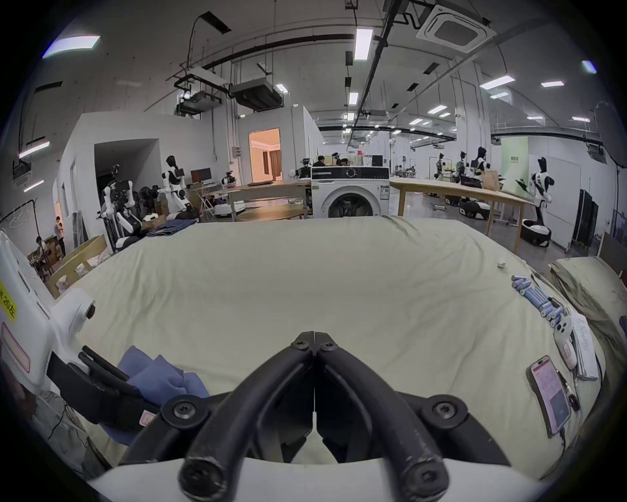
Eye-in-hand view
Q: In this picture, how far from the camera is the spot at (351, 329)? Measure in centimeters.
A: 30.1
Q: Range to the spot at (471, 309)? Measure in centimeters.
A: 29.4
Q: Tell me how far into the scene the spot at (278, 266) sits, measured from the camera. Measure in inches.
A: 20.5
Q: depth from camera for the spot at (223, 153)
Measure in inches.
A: 202.1
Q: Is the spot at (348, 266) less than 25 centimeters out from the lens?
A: nope
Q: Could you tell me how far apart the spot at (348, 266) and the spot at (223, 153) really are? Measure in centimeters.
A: 640.4
